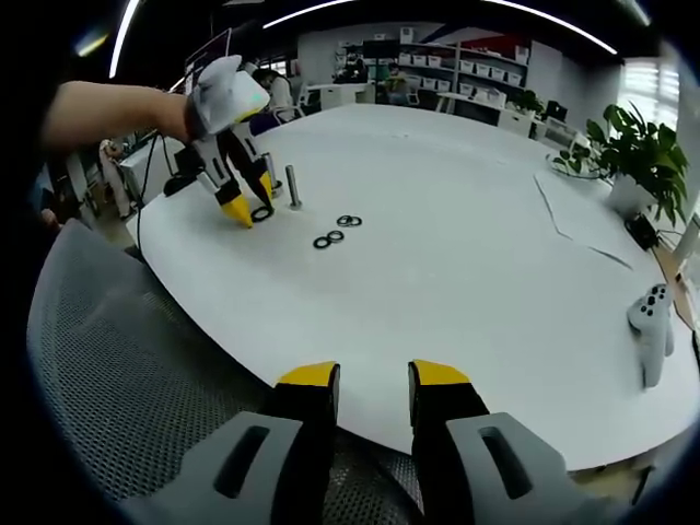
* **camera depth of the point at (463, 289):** 7.7 in
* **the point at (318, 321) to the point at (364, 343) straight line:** 1.6 in
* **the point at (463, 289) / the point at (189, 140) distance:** 12.6 in
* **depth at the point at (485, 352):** 5.9 in
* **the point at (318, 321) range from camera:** 7.0 in
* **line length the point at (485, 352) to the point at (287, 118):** 102.7 in
